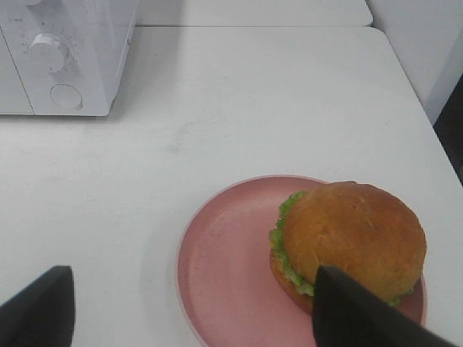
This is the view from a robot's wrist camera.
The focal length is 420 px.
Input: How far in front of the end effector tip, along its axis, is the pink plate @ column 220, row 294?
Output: Roughly 21.1 centimetres
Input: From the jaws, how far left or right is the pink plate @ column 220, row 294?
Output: Right by 2.7 centimetres
